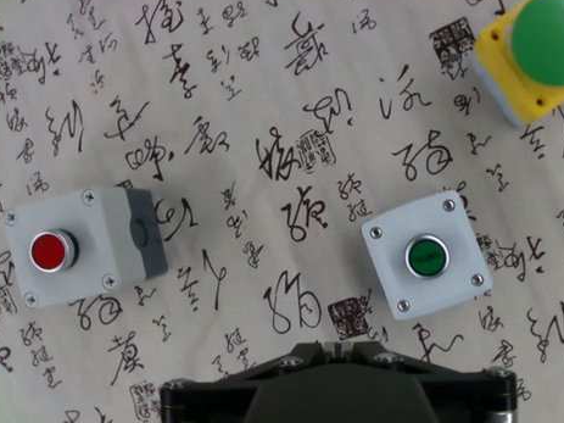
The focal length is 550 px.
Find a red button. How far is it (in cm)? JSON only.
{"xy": [49, 248], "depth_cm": 36.9}
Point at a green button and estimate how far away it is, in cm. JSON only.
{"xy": [428, 259], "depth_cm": 35.6}
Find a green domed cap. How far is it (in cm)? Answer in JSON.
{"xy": [560, 40], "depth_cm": 33.8}
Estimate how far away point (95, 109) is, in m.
0.457
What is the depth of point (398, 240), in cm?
36.9
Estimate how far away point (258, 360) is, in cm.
45.3
